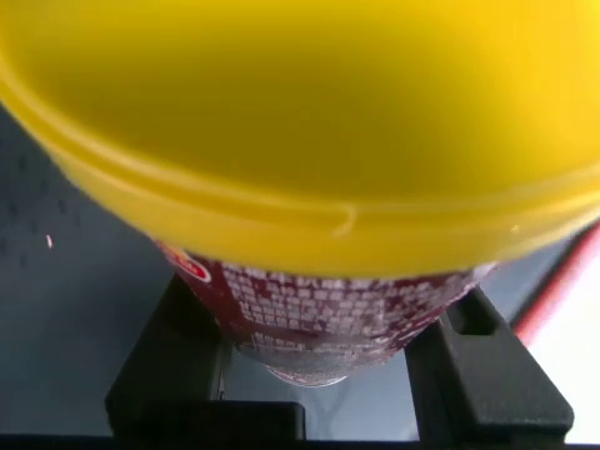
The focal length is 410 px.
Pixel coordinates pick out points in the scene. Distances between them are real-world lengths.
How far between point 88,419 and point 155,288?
9.5cm

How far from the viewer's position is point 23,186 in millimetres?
266

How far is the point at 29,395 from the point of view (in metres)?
0.26

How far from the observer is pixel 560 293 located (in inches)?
12.09

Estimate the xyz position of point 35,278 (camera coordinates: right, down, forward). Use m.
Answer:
(-0.201, 0.040, 0.298)

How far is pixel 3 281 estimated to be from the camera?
0.28m

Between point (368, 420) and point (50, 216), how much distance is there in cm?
26.8

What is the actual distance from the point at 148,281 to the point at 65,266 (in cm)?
6.7

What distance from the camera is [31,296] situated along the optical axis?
0.953 feet

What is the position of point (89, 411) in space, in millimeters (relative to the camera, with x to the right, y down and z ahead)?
(-137, 122, 255)

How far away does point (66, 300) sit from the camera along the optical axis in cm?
29.0

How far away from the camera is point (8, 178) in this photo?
254mm

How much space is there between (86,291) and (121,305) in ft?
0.10

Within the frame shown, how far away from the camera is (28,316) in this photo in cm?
28.3

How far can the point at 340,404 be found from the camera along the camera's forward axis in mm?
265

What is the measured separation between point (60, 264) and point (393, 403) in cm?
26.3

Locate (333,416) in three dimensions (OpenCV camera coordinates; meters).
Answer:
(0.021, 0.123, 0.261)

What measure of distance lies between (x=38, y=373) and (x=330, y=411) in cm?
19.9
